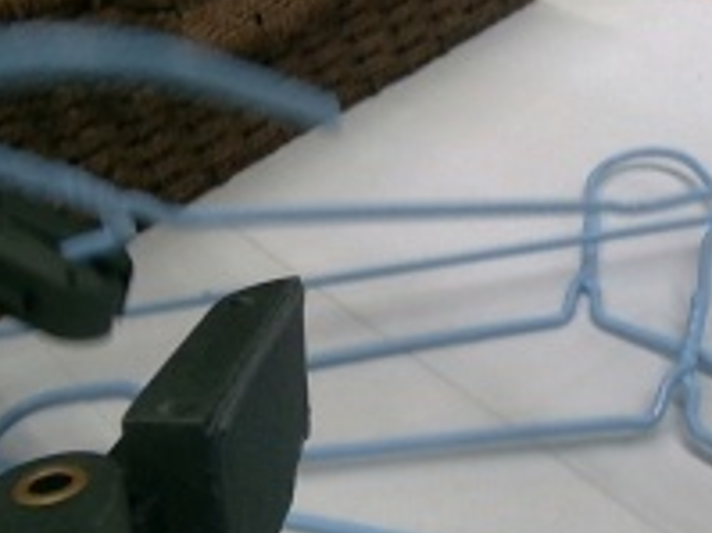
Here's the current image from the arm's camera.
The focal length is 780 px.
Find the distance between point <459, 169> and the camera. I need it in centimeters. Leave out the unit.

35.8

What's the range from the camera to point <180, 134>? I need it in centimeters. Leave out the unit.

36.7

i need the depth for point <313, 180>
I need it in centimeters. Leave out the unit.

37.7

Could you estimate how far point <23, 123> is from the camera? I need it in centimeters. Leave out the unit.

32.5

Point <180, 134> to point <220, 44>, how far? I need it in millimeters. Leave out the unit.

44

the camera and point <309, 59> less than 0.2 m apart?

no

